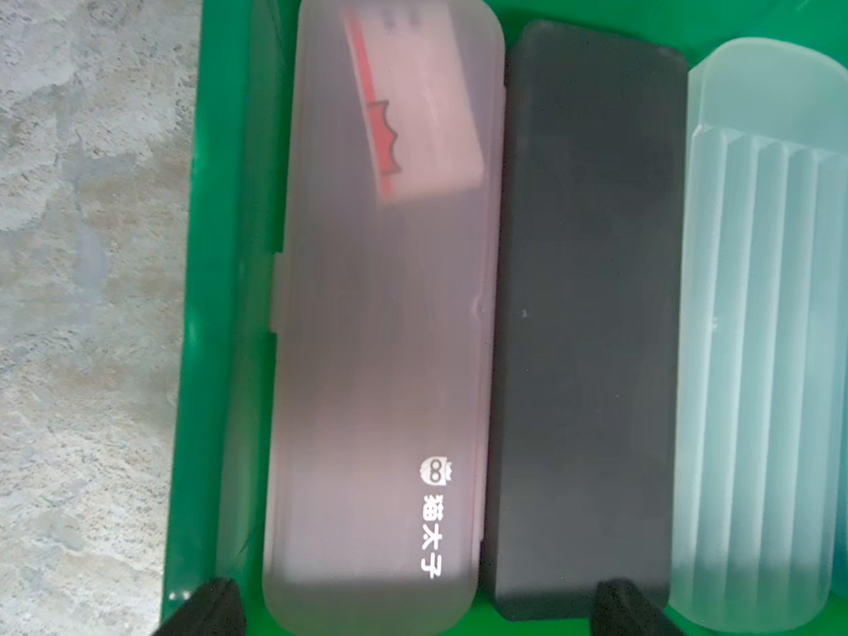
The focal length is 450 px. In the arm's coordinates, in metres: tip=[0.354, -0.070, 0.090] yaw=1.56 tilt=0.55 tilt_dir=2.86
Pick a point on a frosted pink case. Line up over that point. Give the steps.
Frosted pink case: pixel (382, 274)
Spot straight below the gripper: (392, 514)
Gap right in the picture ~ -0.003 m
Gap up in the picture ~ 0.075 m
Picture right, in the arm's axes = (cos(yaw), sin(yaw)) = (cos(1.56), sin(1.56)) = (0.011, 1.000)
Picture up, in the arm's axes = (-sin(yaw), cos(yaw)) = (-1.000, 0.011)
Move = gap right * picture right + gap up * picture up = -0.003 * (0.011, 1.000) + 0.075 * (-1.000, 0.011) = (-0.075, -0.002) m
Target = tip + move = (0.354, -0.070) + (-0.075, -0.002) = (0.279, -0.072) m
Distance to move = sqrt((-0.075)**2 + (-0.002)**2) = 0.075 m
Lined up to begin with (within 0.02 m)? 0.075 >= 0.02, so no
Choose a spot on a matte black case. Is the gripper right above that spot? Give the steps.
Matte black case: pixel (590, 246)
Spot straight below the gripper: (392, 514)
Gap right in the picture ~ 0.070 m
Gap up in the picture ~ 0.085 m
Picture right, in the arm's axes = (cos(yaw), sin(yaw)) = (cos(1.56), sin(1.56)) = (0.011, 1.000)
Picture up, in the arm's axes = (-sin(yaw), cos(yaw)) = (-1.000, 0.011)
Move = gap right * picture right + gap up * picture up = 0.070 * (0.011, 1.000) + 0.085 * (-1.000, 0.011) = (-0.084, 0.071) m
Target = tip + move = (0.354, -0.070) + (-0.084, 0.071) = (0.270, 0.001) m
Distance to move = sqrt((-0.084)**2 + 0.071**2) = 0.110 m
Lined up (within 0.02 m)? 0.110 >= 0.02, so no
